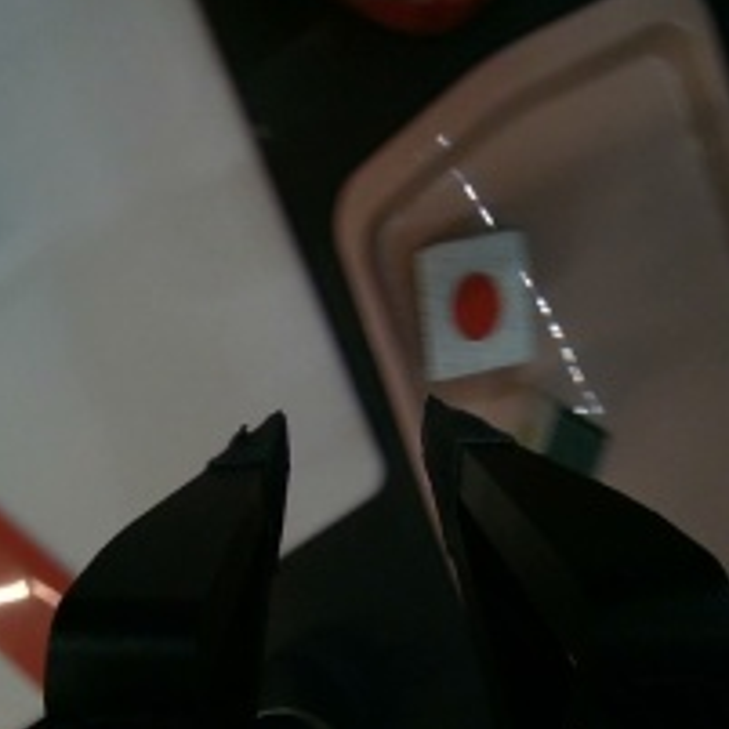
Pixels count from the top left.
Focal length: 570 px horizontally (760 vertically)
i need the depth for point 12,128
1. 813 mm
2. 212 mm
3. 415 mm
2.

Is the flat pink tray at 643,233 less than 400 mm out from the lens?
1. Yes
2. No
1.

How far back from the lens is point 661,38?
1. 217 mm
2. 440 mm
1.

